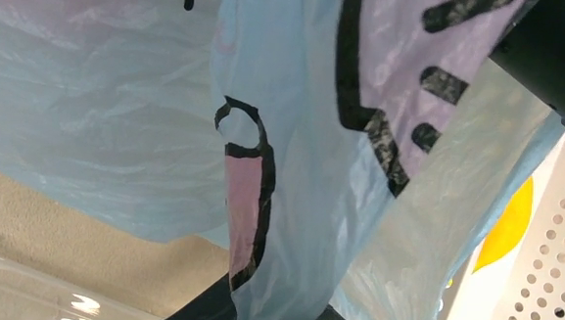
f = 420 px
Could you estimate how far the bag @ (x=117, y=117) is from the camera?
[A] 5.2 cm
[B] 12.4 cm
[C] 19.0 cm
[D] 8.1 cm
C
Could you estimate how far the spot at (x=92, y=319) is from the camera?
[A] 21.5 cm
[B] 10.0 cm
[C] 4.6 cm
A
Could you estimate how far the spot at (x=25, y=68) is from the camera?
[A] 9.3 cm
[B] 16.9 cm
B
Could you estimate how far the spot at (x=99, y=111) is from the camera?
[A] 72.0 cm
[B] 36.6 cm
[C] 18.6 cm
C
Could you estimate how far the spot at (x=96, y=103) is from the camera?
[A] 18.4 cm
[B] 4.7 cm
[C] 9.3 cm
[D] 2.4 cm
A
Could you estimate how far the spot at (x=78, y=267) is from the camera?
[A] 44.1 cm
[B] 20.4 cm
B
